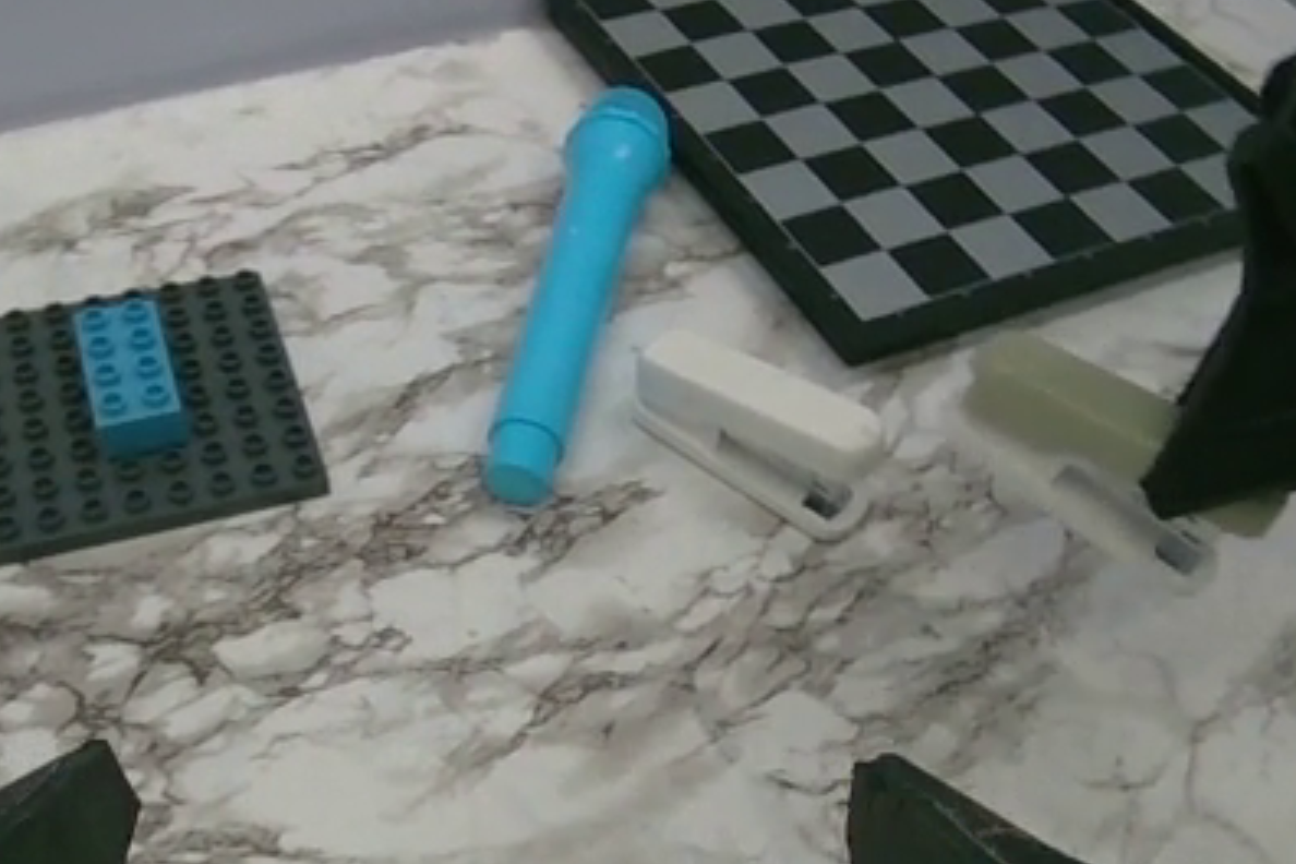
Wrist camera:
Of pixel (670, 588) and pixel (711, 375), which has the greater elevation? pixel (711, 375)
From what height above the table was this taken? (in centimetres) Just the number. 38.9
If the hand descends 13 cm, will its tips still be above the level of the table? yes
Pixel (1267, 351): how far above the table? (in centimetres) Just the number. 15.6
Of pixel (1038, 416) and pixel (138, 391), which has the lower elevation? pixel (138, 391)
